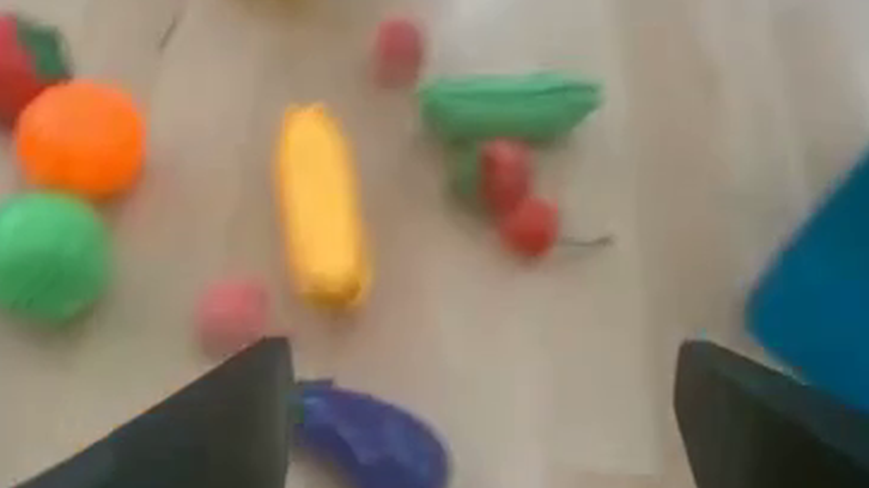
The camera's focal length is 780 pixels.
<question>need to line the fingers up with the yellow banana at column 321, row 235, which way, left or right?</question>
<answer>Left</answer>
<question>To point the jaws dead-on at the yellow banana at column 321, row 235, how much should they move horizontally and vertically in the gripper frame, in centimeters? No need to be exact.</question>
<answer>Left: 4 centimeters / down: 5 centimeters</answer>
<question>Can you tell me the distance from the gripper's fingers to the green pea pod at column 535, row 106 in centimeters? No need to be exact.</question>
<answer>Approx. 28 centimeters</answer>
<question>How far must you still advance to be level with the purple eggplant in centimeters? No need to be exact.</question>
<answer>Approx. 14 centimeters</answer>
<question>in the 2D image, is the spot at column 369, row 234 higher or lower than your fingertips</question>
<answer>Higher</answer>
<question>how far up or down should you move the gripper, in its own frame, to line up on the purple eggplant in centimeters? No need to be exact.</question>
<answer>Down: 10 centimeters</answer>
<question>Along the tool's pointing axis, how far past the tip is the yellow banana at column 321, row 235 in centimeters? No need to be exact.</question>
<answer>Approx. 20 centimeters</answer>
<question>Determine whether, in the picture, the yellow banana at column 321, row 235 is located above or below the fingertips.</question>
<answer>Above</answer>
